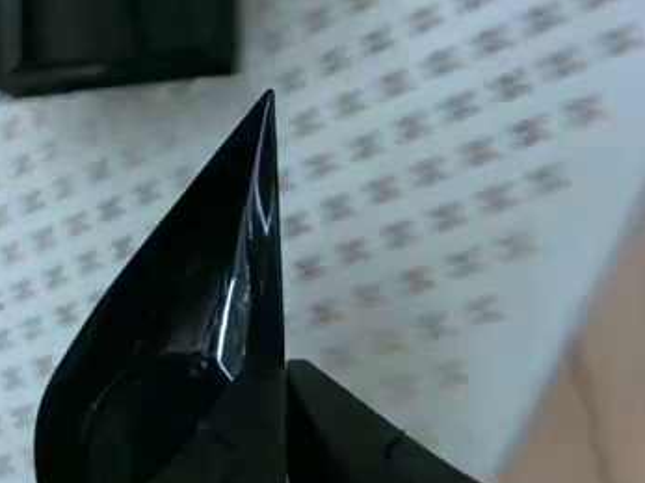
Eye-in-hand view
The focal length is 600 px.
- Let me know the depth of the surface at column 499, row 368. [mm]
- 141 mm.
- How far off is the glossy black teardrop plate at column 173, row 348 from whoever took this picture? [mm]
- 124 mm.
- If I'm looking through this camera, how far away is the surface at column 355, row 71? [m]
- 0.152 m.
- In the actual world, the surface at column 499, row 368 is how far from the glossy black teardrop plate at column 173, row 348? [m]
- 0.073 m.
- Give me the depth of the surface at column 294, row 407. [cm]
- 8.6 cm.
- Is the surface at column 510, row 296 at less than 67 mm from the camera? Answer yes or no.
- No.
